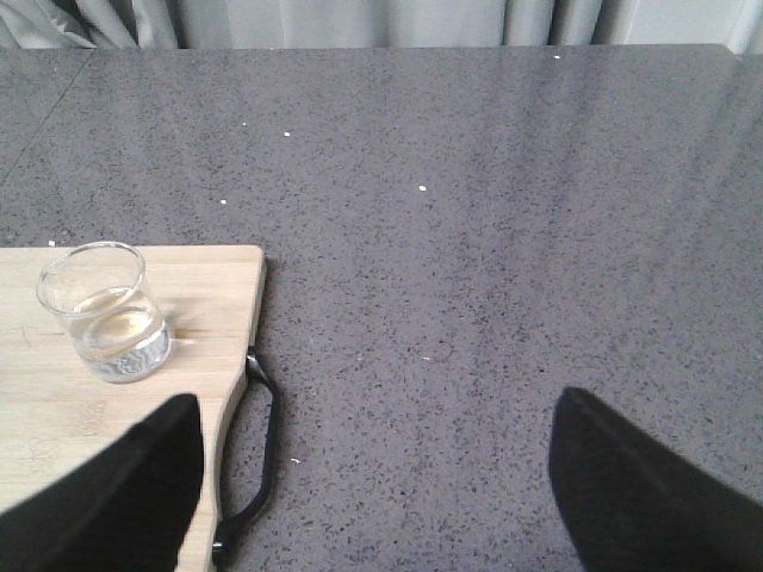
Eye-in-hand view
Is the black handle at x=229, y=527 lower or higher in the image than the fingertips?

The black handle at x=229, y=527 is lower in the image.

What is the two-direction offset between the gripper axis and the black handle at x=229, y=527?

Move the gripper 6.9cm to the left and 12.6cm down.

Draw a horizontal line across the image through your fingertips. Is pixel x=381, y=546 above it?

No.

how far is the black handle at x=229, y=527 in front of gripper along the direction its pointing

Still 10.7cm.

